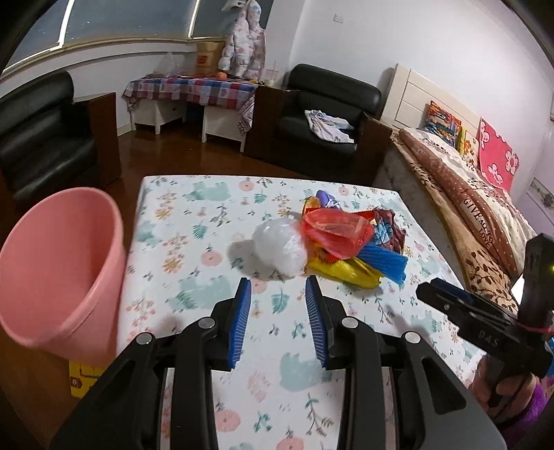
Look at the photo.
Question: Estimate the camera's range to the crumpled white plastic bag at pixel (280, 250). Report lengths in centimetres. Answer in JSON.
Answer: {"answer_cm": 20.5}

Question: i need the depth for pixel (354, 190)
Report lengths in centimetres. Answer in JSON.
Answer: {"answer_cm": 39.6}

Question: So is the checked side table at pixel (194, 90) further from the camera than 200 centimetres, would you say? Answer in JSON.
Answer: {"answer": false}

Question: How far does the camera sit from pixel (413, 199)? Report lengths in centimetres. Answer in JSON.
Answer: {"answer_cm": 72.9}

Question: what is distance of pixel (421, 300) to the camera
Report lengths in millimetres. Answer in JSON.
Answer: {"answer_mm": 159}

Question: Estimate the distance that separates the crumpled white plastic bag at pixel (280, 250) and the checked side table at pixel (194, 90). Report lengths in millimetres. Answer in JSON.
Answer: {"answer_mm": 1579}

